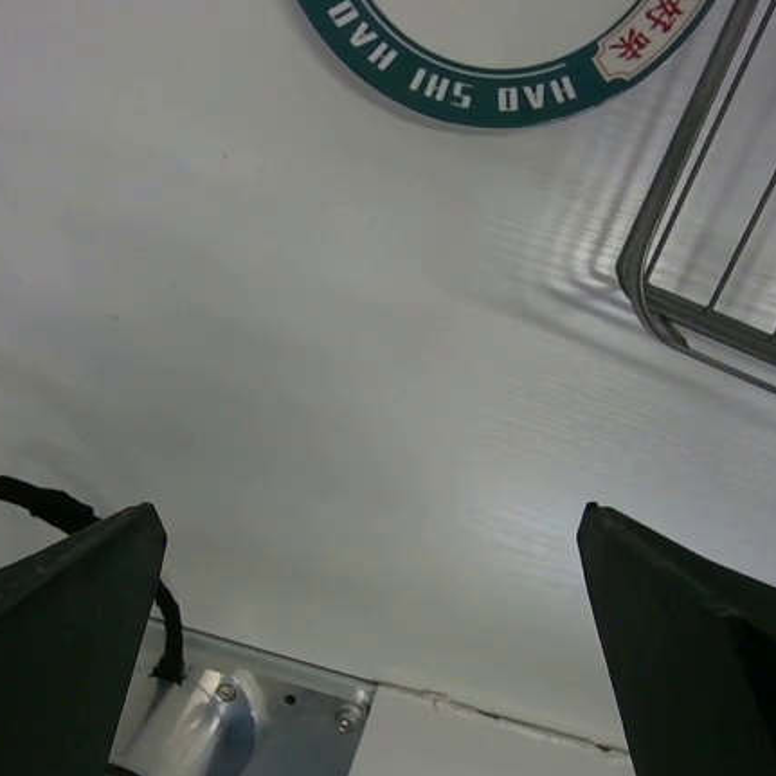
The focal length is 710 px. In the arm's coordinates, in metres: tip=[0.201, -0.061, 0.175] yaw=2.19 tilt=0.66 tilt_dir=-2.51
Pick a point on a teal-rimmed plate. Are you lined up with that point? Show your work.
Teal-rimmed plate: pixel (503, 81)
Where the gripper would land if lowered vertically: (387, 392)
Gap right in the image ≈ 0.049 m
Gap up in the image ≈ 0.127 m
Image right, in the arm's axes = (cos(yaw), sin(yaw)) = (cos(2.19), sin(2.19)) = (-0.580, 0.814)
Image up, in the arm's axes = (-sin(yaw), cos(yaw)) = (-0.814, -0.580)
Move = gap right × image right + gap up × image up = 0.049 × (-0.580, 0.814) + 0.127 × (-0.814, -0.580) = (-0.132, -0.034) m
Goal = tip + move = (0.201, -0.061) + (-0.132, -0.034) = (0.069, -0.095) m
Distance to move = √((-0.132)² + (-0.034)²) = 0.136 m
Lined up (within 0.02 m)? 0.136 ≥ 0.02, so no
